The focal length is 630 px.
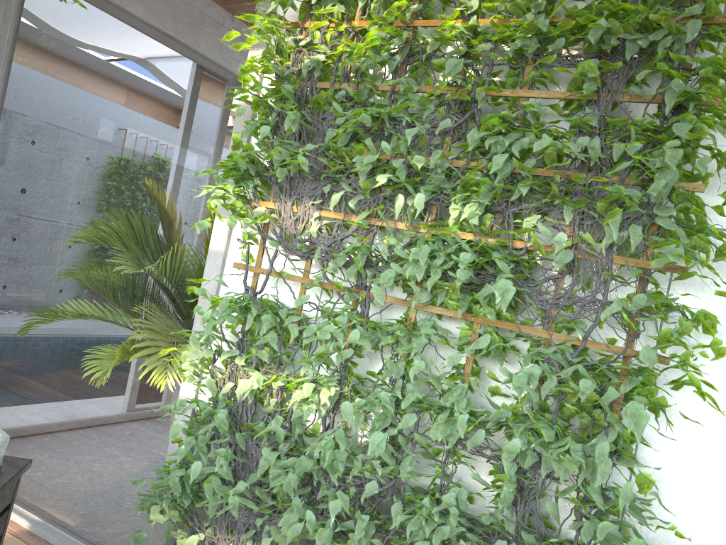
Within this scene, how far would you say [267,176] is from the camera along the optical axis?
2177mm

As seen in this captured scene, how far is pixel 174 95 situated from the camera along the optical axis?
8.63 ft

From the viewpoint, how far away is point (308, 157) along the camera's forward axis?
6.83 feet

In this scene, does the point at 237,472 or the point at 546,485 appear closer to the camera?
the point at 546,485

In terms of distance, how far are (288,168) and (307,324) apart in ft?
1.71

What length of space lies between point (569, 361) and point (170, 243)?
1.65m

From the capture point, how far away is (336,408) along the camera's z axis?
77.0 inches

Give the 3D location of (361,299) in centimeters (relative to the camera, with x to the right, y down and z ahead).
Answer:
(-1, 8, 192)

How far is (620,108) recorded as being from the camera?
5.39ft

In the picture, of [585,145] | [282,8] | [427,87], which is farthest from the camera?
[282,8]

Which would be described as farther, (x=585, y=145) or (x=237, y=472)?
(x=237, y=472)

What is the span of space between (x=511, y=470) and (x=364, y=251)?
2.43 ft

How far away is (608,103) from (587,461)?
94cm

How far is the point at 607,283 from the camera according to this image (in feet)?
5.30

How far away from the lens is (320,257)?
202cm

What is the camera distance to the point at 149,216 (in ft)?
8.64

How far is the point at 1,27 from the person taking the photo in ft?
10.5

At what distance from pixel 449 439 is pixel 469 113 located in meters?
0.93

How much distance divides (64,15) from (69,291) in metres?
1.34

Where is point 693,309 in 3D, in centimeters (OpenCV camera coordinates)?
(87, 10, 165)

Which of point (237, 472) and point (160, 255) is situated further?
point (160, 255)

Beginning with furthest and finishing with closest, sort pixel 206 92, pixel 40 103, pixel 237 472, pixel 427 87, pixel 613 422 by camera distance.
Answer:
pixel 40 103, pixel 206 92, pixel 237 472, pixel 427 87, pixel 613 422

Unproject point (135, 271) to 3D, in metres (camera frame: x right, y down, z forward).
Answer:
(-0.95, 0.00, 2.64)
